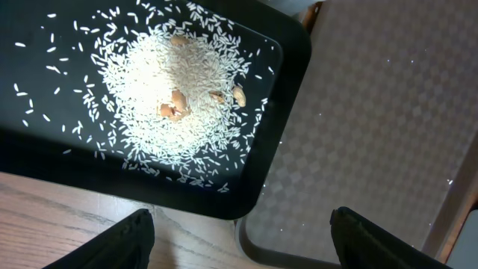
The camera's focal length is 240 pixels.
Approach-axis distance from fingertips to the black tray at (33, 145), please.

11.4 cm.

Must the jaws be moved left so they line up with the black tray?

Yes.

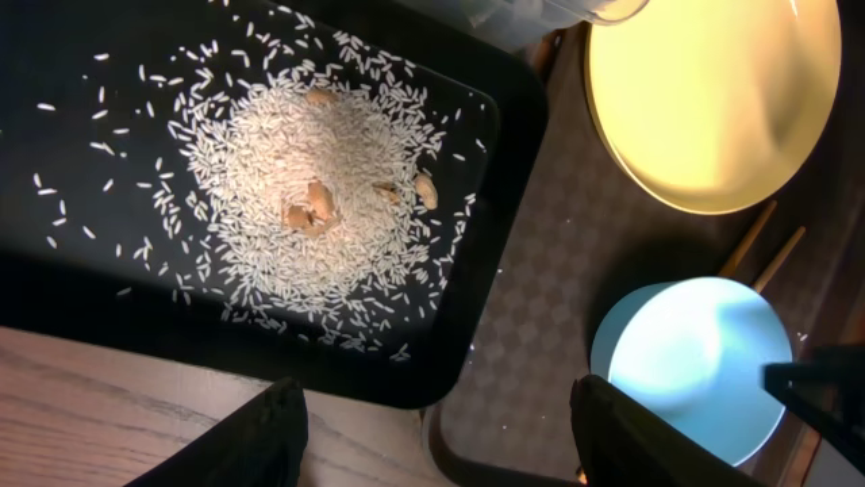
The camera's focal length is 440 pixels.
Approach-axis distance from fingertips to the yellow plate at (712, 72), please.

23.6 cm.

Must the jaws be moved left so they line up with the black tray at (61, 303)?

Yes.

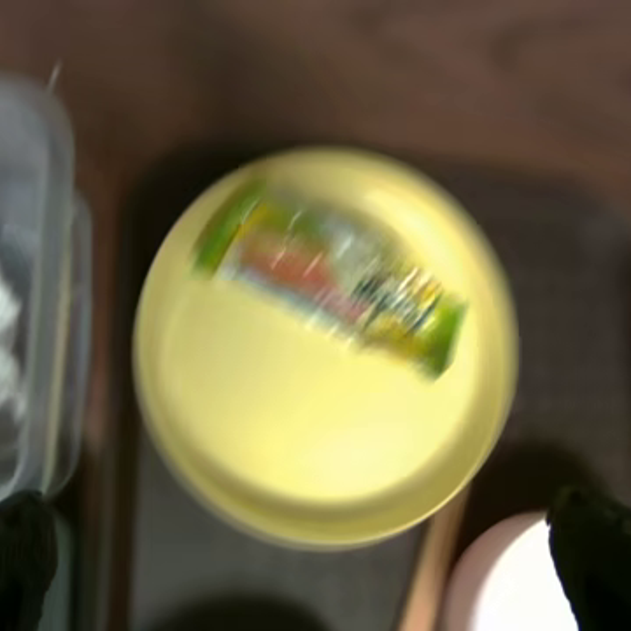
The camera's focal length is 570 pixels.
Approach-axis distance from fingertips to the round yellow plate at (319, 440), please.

15.5 cm.

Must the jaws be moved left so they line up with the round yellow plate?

No.

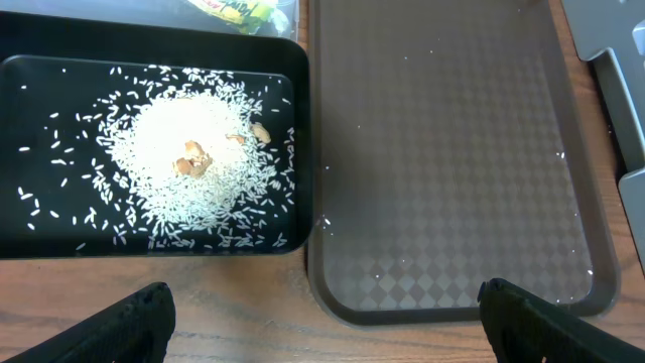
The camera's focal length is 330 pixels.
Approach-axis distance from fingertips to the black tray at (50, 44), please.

22.7 cm.

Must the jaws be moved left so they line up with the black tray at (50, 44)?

Yes.

